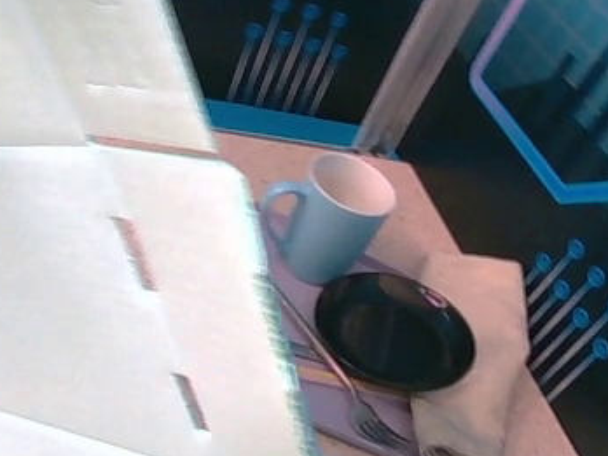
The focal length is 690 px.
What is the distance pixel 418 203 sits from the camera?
834 mm

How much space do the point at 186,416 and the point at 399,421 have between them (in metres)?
0.404

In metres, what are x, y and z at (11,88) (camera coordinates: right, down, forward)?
(-0.061, -0.029, 0.154)

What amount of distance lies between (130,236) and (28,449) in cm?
12.8

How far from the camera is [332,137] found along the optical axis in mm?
922

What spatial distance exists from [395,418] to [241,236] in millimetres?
459

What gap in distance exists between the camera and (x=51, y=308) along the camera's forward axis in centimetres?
19.3

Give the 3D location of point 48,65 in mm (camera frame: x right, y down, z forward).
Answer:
(-49, -31, 142)

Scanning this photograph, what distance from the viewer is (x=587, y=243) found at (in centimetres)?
63.1

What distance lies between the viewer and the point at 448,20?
0.822m

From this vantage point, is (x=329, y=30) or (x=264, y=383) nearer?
(x=264, y=383)

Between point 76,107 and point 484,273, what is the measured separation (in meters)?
0.585

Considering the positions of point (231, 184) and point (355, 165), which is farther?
point (355, 165)

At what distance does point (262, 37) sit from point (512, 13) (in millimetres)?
284

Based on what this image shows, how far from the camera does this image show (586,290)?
626 mm

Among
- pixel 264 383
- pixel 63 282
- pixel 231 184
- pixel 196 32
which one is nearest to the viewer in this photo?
pixel 231 184

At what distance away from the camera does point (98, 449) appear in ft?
0.717

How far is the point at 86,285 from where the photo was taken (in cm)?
17.7

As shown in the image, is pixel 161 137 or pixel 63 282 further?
pixel 63 282

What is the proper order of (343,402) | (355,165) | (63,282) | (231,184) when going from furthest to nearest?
(355,165), (343,402), (63,282), (231,184)

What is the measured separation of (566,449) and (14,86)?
23.72 inches

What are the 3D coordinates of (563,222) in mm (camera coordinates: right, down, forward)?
(260, -6, 660)

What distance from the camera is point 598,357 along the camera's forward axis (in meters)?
0.606
